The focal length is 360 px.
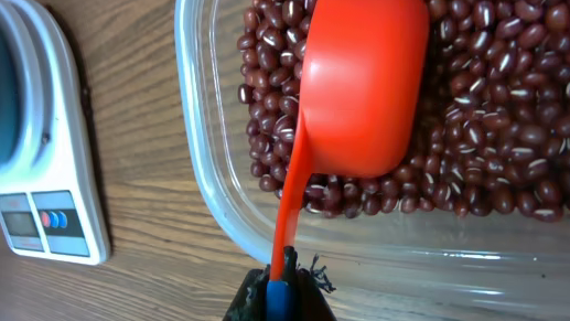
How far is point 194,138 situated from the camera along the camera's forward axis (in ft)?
0.39

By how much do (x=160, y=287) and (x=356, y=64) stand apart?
0.23 m

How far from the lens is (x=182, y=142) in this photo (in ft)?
0.75

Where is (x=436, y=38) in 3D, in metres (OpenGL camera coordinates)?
(0.043, 0.035, -0.100)

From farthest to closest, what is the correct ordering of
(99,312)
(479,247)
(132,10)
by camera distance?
(99,312) → (132,10) → (479,247)

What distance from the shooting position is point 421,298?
15.9 centimetres

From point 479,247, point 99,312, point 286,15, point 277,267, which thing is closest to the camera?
point 277,267

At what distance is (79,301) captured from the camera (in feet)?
1.06

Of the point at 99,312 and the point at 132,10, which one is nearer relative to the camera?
the point at 132,10

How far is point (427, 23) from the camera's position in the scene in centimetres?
9.5

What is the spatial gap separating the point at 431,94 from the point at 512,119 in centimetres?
2.2

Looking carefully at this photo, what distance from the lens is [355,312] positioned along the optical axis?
0.582 feet

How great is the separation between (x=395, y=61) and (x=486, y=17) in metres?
0.03

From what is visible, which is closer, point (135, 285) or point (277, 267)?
point (277, 267)

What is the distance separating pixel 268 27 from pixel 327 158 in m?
0.05

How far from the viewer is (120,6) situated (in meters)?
0.25

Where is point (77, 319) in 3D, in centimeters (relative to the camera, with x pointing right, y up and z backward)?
(-19.1, -14.6, -33.1)

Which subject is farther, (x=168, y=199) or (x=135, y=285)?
(x=135, y=285)

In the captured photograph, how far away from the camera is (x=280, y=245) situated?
0.278 feet

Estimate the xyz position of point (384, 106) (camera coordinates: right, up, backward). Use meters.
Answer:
(0.025, 0.013, -0.088)

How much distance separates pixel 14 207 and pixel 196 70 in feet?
1.02

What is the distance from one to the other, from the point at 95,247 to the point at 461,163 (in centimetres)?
26.7

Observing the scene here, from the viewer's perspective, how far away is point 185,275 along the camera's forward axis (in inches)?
9.55
